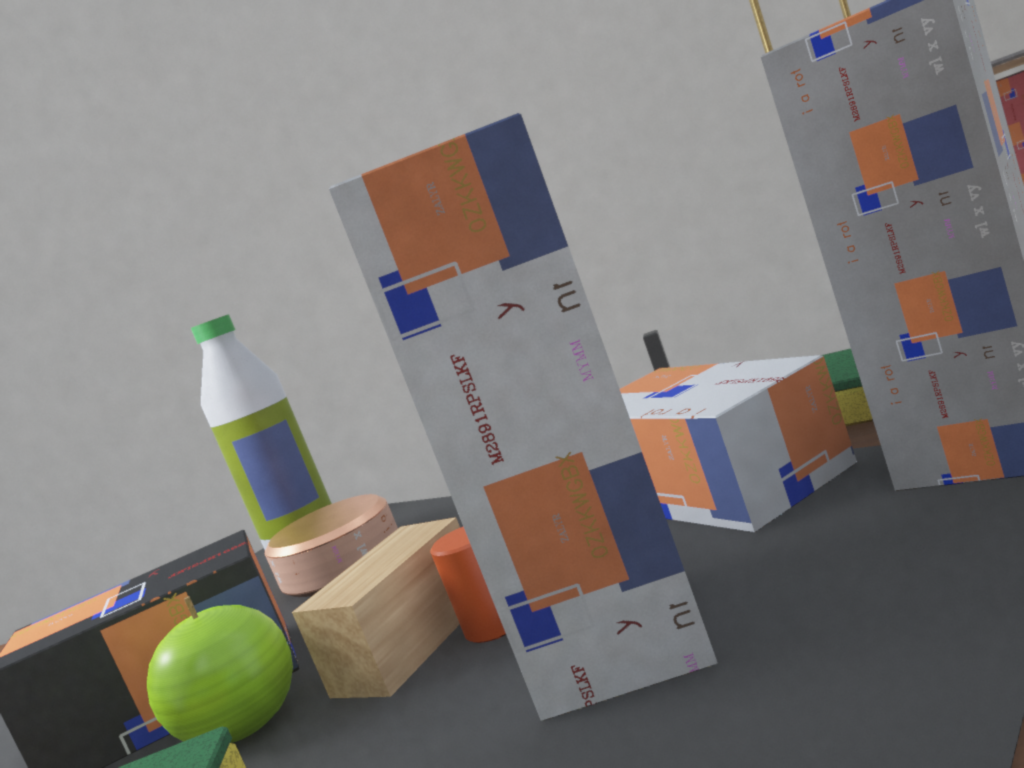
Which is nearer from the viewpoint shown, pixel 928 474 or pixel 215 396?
pixel 928 474

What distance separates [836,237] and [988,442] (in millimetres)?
106

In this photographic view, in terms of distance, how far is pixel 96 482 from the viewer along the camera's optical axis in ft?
12.213

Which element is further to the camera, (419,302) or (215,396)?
(215,396)

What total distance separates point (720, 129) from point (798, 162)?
10.505ft

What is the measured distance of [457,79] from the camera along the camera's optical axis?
3369mm

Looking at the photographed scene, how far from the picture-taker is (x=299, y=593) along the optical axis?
1.800 ft

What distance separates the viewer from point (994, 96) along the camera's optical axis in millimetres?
367

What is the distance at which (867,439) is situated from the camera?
465 millimetres

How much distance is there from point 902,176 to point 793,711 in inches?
8.27

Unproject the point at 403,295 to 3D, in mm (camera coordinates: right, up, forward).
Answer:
(-36, 29, 289)

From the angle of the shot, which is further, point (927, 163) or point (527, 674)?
point (927, 163)

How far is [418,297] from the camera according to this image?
0.289 meters

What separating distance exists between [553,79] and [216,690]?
3272 millimetres

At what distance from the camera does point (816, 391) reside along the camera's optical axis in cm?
42.5

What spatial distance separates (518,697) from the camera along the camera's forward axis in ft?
1.108

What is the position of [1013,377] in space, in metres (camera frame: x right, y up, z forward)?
(0.200, 0.003, 0.350)
